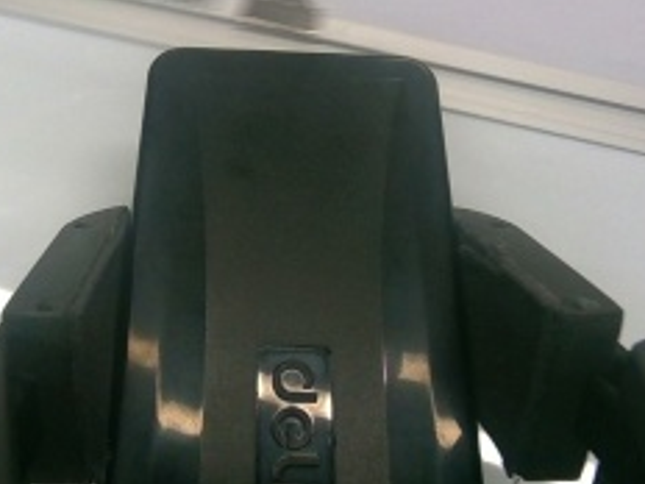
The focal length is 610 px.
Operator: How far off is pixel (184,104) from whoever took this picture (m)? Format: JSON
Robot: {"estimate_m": 0.091}
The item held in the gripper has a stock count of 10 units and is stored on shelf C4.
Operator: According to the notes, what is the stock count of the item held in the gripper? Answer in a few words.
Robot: 10 units
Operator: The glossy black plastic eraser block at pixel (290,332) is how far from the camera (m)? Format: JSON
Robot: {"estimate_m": 0.077}
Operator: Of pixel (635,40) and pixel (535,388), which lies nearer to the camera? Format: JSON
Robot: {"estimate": "pixel (535,388)"}
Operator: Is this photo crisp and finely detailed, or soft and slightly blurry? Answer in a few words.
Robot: Soft and slightly blurry
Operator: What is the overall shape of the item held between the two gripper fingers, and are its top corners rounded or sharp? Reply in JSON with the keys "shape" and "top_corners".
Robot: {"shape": "roughly rectangular", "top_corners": "rounded"}
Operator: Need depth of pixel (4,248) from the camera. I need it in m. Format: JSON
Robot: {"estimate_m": 0.115}
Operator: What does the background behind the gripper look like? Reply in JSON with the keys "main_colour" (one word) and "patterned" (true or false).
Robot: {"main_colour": "white", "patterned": false}
